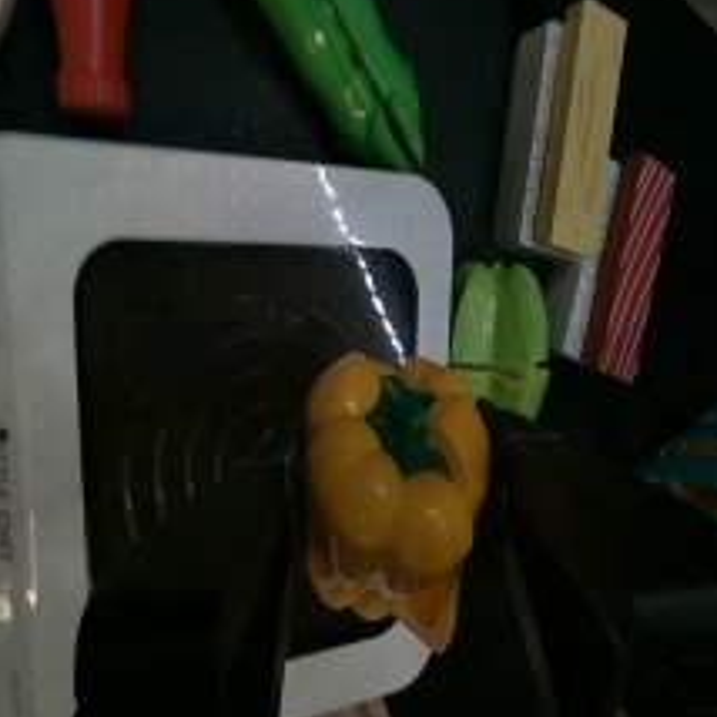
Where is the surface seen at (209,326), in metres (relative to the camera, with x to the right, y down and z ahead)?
(-0.048, -0.008, 0.171)

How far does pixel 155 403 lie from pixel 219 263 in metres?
0.04

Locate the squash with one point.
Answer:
(393,480)

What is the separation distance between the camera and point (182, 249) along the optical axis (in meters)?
0.17

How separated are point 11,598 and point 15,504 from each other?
22 mm

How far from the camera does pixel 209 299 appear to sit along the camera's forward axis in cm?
17.0

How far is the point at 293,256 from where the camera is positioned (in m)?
0.18

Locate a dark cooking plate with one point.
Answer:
[175, 400]

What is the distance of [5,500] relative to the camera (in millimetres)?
153

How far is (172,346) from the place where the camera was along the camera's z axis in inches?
6.58

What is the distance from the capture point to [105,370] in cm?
16.0

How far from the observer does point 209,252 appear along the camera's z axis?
6.61 inches

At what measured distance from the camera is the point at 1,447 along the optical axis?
0.495ft

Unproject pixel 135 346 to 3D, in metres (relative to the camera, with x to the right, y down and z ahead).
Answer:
(-0.069, -0.003, 0.163)
